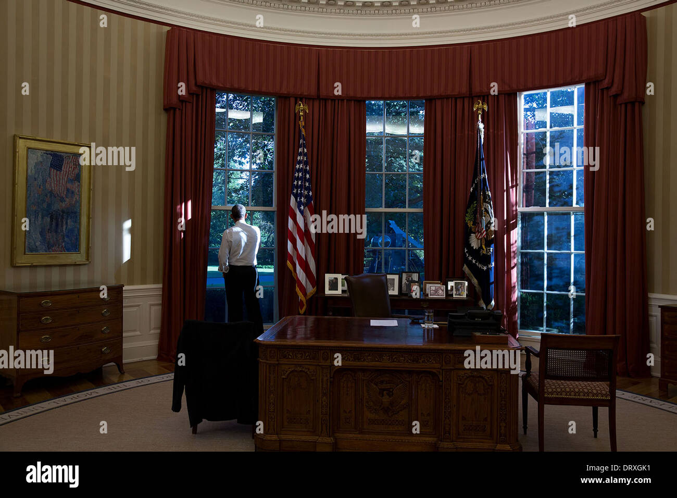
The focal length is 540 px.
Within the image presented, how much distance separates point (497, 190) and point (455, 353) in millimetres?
3422

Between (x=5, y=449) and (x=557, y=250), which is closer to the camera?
(x=5, y=449)

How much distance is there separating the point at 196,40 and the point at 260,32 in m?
0.83

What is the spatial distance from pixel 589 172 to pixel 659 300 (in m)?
1.51

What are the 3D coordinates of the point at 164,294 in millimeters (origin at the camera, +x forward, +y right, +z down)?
(6086, -1947, 509)

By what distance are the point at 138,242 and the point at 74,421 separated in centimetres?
244

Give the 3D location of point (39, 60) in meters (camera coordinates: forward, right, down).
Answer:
(5.25, -2.89, -1.82)

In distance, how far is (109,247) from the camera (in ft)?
19.1

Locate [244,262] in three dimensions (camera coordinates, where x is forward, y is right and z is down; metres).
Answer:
(5.95, -1.03, 0.15)

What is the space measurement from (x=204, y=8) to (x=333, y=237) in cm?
307

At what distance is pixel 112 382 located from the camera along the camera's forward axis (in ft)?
16.9

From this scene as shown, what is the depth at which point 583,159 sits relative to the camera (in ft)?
19.7

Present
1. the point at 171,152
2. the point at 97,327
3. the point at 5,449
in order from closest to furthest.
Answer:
the point at 5,449 → the point at 97,327 → the point at 171,152

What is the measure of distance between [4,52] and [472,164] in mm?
4946

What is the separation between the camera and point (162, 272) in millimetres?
6215

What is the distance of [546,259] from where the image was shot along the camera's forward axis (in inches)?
250

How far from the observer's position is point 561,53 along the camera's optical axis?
19.9ft

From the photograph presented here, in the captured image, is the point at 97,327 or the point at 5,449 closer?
the point at 5,449

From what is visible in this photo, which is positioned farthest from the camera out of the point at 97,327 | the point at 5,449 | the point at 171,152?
the point at 171,152

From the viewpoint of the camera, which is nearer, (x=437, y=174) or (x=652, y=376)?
(x=652, y=376)

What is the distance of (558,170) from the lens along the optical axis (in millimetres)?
6309

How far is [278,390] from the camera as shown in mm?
3482

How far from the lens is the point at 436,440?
3.43m
